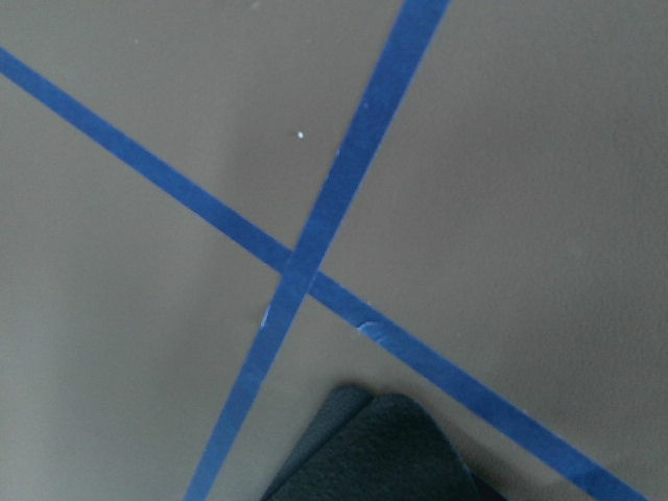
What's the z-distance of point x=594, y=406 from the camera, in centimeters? 12.9 cm or so.
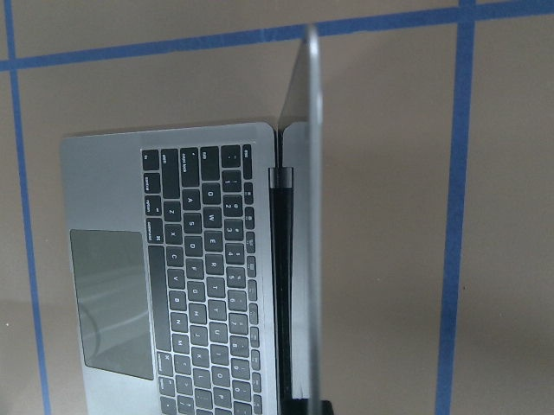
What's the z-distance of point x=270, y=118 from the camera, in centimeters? 30.2 cm or so.
